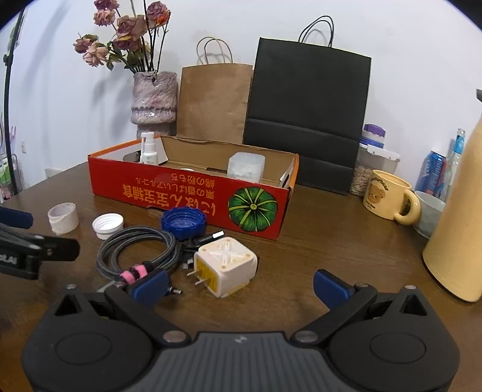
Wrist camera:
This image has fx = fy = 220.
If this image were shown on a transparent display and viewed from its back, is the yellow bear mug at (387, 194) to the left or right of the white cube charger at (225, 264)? left
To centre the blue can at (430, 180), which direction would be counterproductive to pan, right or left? left
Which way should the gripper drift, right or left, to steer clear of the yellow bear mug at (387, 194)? left
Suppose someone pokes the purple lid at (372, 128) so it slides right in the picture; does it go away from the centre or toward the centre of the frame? away from the centre
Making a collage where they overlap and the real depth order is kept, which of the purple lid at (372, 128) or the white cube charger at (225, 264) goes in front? the white cube charger
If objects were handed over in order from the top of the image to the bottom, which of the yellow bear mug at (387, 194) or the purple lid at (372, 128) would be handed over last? the yellow bear mug
